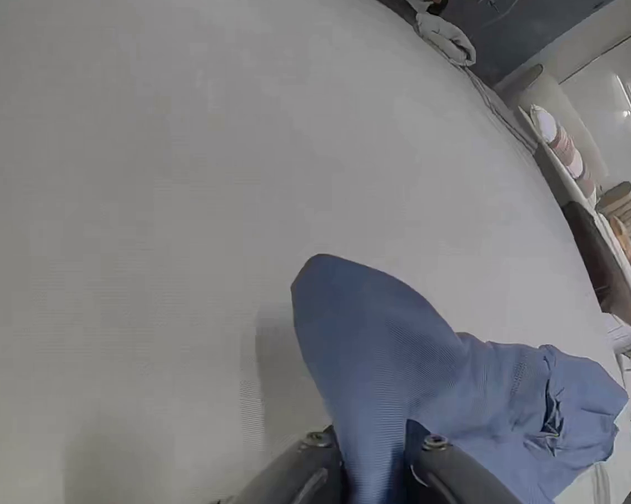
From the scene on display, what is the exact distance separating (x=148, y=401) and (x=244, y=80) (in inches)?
9.47

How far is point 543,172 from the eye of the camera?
1786mm

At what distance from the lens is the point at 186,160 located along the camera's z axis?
176 millimetres

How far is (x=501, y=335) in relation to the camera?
0.827 feet

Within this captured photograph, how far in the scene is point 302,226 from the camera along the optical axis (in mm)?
195

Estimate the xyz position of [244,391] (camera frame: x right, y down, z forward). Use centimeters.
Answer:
(-3.3, 6.0, 12.9)

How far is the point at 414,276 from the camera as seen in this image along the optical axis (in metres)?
0.226

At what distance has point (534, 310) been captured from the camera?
0.322m

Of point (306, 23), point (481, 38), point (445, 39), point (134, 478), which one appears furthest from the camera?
point (481, 38)

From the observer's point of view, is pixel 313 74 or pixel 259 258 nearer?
pixel 259 258

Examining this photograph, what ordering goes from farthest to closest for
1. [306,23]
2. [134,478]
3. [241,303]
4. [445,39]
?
[445,39] → [306,23] → [241,303] → [134,478]

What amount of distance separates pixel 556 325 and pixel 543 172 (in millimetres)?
2023

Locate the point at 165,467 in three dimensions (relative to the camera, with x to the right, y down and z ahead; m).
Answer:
(-0.063, 0.079, 0.096)

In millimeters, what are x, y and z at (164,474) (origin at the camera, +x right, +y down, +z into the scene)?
(-64, 81, 94)

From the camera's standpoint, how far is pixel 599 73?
188.3 cm

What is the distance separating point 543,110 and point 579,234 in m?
1.480

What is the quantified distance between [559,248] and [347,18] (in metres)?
0.660

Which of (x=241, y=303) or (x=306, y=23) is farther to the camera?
(x=306, y=23)

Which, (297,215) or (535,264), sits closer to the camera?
(297,215)

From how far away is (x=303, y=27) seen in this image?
14.70 inches

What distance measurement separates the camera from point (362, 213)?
230 millimetres

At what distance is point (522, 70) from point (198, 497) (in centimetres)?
334.7

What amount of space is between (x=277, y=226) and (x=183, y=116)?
10.0 centimetres
